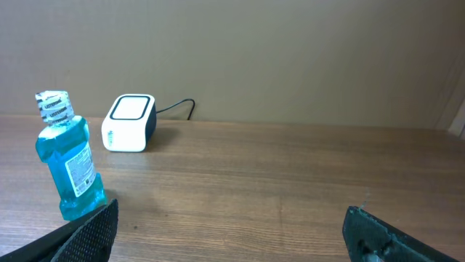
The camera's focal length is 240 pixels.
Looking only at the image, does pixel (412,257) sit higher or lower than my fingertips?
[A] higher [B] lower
[B]
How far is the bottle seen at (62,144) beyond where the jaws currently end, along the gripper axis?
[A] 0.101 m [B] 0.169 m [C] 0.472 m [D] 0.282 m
[B]
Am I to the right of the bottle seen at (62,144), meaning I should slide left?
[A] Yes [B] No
[A]
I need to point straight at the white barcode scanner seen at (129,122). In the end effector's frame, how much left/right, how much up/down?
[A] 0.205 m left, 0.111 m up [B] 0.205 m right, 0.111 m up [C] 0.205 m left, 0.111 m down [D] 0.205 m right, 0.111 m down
[C]
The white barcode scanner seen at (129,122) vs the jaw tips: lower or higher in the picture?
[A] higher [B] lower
[A]
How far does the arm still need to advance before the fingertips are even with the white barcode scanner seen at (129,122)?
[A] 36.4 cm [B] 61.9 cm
[A]
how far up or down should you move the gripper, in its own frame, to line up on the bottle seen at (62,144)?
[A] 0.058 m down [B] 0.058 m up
[A]
